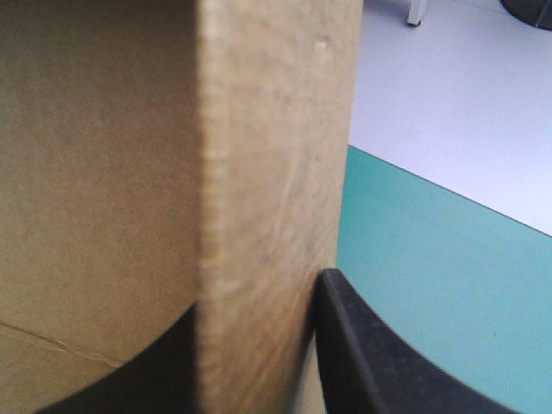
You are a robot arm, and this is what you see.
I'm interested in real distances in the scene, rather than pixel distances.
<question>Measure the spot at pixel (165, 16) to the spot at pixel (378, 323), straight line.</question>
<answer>12.5 centimetres</answer>
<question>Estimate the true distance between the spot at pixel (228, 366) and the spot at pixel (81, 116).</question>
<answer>13.1 centimetres</answer>
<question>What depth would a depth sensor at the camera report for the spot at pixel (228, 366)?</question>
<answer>6.6 centimetres</answer>
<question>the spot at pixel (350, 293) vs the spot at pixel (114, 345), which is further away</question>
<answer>the spot at pixel (114, 345)</answer>
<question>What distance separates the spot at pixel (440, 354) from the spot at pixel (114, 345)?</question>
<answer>34.9 centimetres</answer>
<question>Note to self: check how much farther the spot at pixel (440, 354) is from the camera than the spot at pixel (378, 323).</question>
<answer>33.8 centimetres</answer>
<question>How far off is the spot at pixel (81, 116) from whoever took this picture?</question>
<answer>16.5 centimetres</answer>
